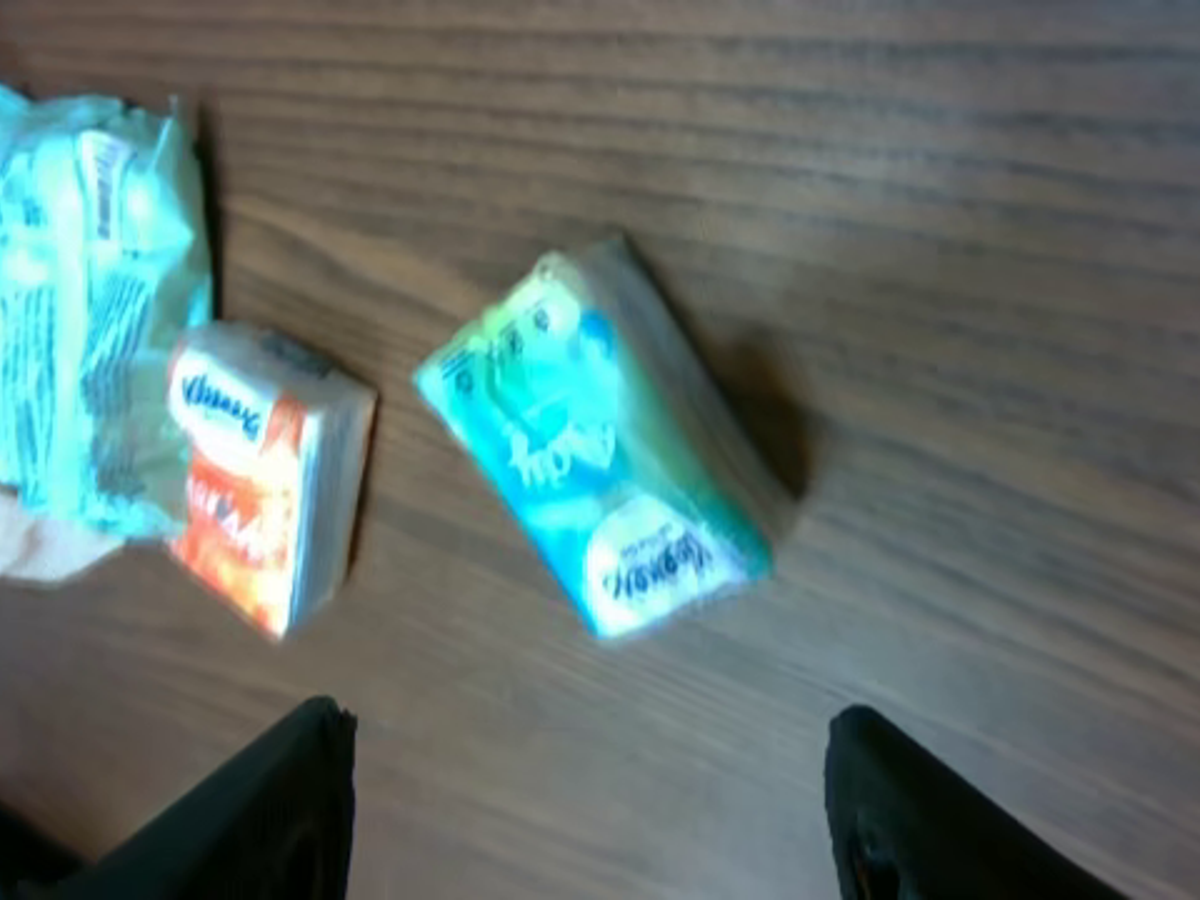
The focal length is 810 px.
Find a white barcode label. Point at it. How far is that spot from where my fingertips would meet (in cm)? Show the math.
Where the fingertips would meet: pixel (608, 744), depth ≈ 9.5 cm
White barcode label: pixel (103, 151), depth ≈ 19.9 cm
Forward = object depth - fingertip depth = 19.9 - 9.5 = 10.4 cm
Right of the fingertips ≈ -12.5 cm
Down from the fingertips ≈ -10.8 cm
Straight-line distance = √(forward² + right² + down²) = √(10.4² + (-12.5)² + (-10.8)²) = 19.5 cm
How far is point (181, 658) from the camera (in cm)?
30.5
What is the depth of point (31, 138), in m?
0.206
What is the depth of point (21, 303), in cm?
21.6
